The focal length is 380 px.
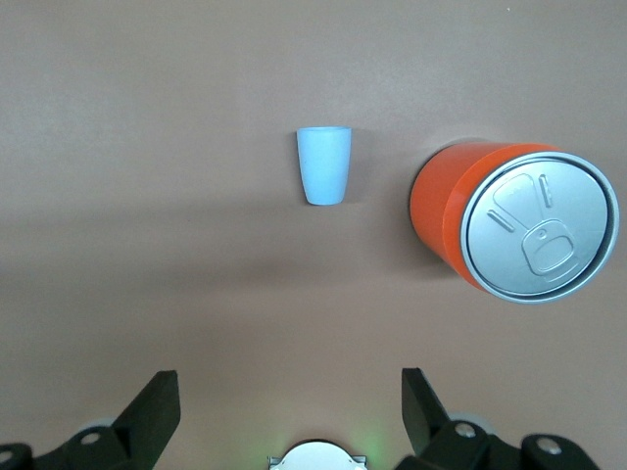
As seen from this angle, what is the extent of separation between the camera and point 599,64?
53.4cm

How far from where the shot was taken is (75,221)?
608mm

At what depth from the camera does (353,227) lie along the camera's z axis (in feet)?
1.974

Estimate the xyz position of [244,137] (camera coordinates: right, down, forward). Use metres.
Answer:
(-0.108, -0.149, 0.571)

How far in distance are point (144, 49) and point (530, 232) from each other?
561 millimetres

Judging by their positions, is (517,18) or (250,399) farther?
(250,399)

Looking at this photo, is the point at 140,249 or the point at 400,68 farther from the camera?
the point at 140,249

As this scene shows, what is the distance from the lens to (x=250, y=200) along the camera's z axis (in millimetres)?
594

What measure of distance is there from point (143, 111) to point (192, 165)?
0.348 ft

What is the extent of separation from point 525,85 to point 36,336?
0.894m

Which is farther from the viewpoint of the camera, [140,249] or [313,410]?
[313,410]

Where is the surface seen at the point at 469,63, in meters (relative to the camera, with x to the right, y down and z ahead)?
(0.220, -0.248, 0.538)

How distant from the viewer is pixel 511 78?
1.777ft

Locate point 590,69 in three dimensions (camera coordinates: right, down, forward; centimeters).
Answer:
(39.1, -23.9, 53.6)

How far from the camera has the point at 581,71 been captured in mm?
537

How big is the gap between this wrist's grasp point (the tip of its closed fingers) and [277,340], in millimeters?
507

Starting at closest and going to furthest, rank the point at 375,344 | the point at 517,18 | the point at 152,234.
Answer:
the point at 517,18
the point at 152,234
the point at 375,344

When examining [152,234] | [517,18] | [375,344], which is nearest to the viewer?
[517,18]

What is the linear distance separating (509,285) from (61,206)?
25.80 inches

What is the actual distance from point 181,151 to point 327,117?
228mm

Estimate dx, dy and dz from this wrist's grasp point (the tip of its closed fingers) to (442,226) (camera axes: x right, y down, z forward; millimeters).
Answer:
(155, -71, 269)

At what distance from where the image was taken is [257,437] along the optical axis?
0.705m

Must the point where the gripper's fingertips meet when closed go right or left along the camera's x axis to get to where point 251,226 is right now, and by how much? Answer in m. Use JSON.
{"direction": "left", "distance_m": 0.092}

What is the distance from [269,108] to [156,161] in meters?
0.194

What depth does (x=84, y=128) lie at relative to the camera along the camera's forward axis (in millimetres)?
572

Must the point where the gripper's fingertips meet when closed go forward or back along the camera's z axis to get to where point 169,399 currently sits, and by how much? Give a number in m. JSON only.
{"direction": "back", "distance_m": 0.018}

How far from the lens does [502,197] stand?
0.385 m
